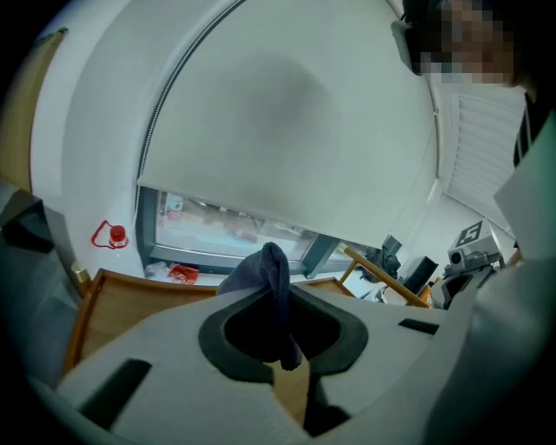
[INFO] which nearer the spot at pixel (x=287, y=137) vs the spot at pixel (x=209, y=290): the spot at pixel (x=209, y=290)
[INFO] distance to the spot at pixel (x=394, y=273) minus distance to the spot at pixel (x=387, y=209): 26 inches
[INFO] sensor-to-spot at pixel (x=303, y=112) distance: 13 inches
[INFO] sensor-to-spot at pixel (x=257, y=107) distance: 11 inches
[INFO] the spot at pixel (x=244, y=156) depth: 12 inches
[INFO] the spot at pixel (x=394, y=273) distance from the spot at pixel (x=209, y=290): 92 inches
